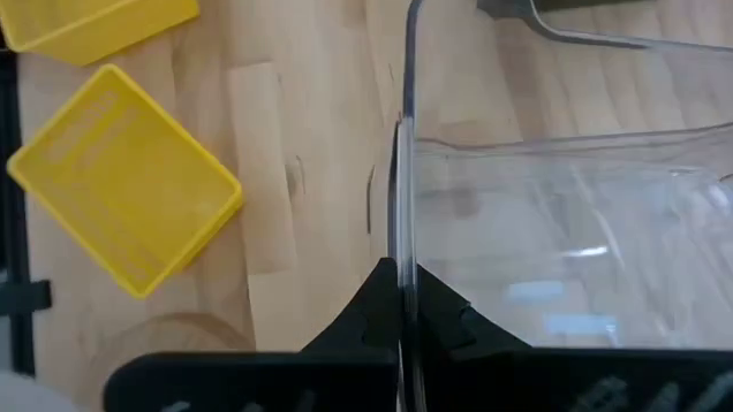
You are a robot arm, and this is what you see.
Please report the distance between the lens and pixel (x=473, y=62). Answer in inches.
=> Roughly 13.2 in.
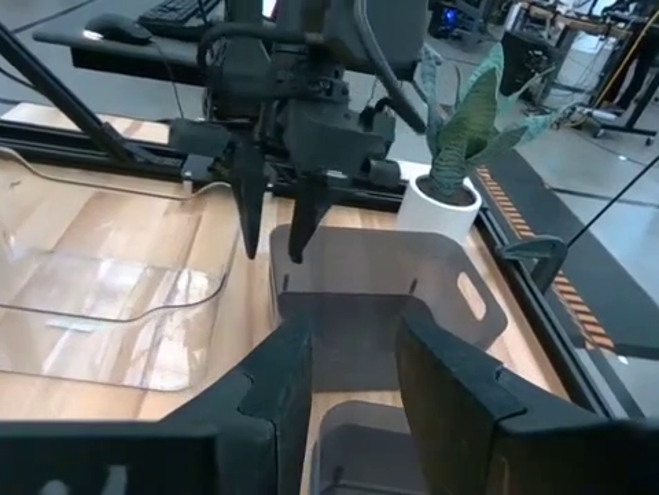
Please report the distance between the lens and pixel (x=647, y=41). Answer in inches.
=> Roughly 139.8 in.
